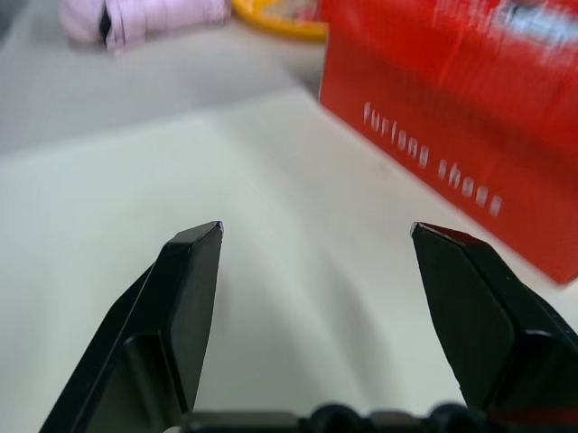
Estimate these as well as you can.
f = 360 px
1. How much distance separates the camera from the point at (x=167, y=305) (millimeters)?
64 mm
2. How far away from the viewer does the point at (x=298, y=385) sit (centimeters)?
13.0 cm
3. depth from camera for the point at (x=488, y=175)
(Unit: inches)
7.2 in
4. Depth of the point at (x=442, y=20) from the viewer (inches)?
6.6 in
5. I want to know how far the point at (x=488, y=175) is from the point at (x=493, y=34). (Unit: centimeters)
6.6 cm
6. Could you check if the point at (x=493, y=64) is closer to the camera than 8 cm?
no
